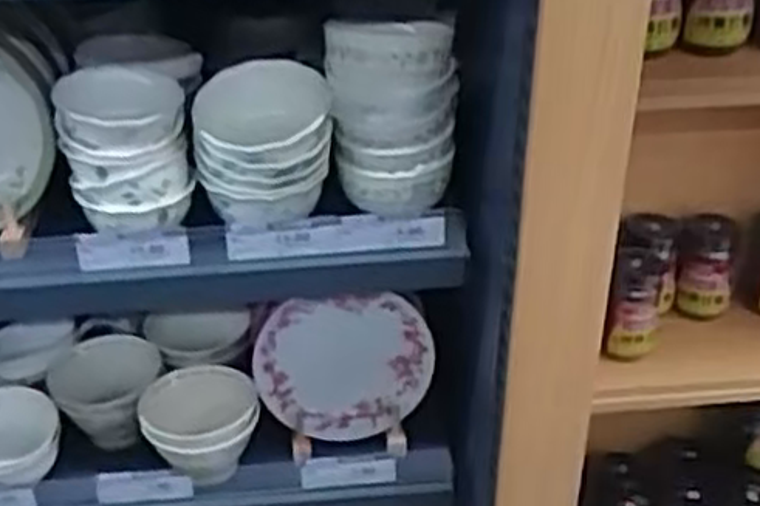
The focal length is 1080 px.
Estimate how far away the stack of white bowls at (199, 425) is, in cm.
122.0
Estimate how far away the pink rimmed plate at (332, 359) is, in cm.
125.0
